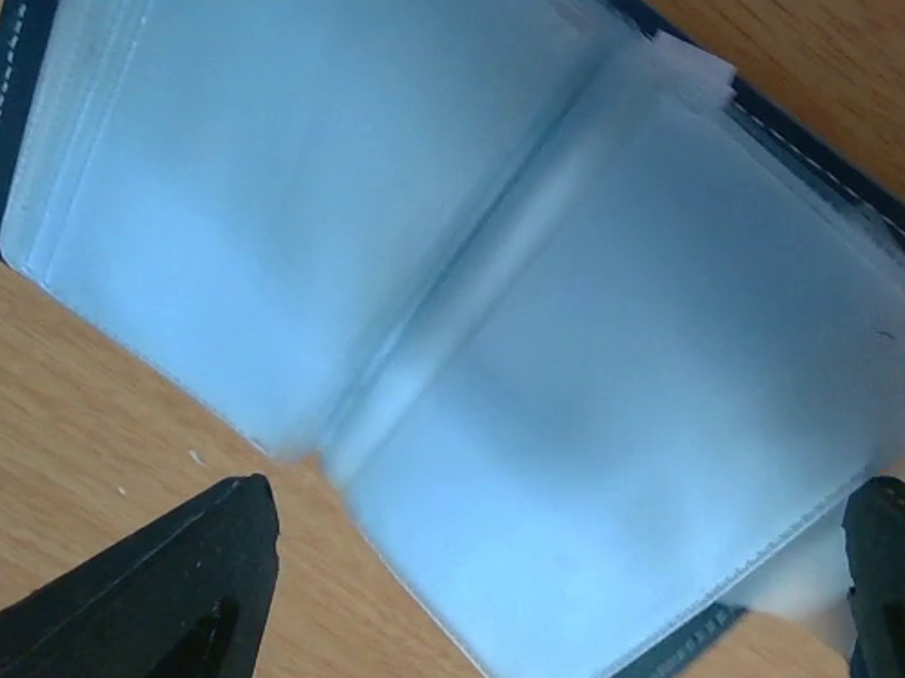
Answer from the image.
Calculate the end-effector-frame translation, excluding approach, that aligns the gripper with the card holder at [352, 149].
30 millimetres left, then 42 millimetres up
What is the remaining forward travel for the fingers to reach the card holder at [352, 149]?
About 28 millimetres
